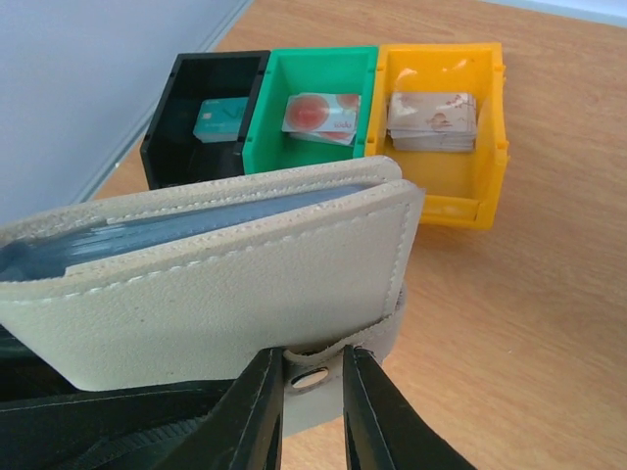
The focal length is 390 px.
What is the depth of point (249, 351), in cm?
8.9
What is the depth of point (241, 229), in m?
0.065
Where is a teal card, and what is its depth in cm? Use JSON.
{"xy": [220, 115], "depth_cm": 48.7}
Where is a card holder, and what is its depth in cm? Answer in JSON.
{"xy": [295, 271], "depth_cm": 7.3}
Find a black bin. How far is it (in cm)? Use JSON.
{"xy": [174, 159], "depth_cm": 45.7}
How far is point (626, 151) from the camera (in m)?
0.384
